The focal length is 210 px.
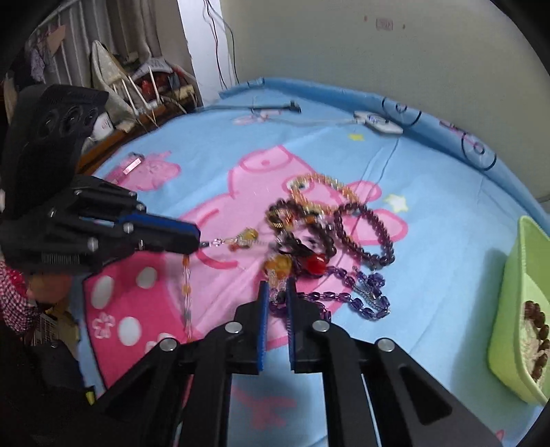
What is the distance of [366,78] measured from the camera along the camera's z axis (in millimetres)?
300

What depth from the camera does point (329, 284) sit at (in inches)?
5.80

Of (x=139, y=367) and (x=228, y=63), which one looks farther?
(x=228, y=63)

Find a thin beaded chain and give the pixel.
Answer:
(220, 242)

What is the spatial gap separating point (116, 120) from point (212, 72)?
1.237 ft

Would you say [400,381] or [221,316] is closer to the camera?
[400,381]

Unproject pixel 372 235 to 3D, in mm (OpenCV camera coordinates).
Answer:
(81, 0, 169)

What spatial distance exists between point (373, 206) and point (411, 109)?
0.800 feet

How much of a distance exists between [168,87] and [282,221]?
0.753m

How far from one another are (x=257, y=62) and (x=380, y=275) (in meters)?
0.653

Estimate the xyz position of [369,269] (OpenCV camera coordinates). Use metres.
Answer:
(0.070, 0.026, 0.150)

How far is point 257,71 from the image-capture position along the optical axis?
1.654 ft

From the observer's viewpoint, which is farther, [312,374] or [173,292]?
[173,292]

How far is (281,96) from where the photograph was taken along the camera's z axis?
1.461 ft

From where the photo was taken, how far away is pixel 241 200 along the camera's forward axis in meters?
0.215

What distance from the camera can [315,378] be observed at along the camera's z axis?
0.351 feet

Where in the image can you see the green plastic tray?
(509,309)

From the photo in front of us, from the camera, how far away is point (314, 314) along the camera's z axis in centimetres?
8.9

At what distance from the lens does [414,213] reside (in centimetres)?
17.9
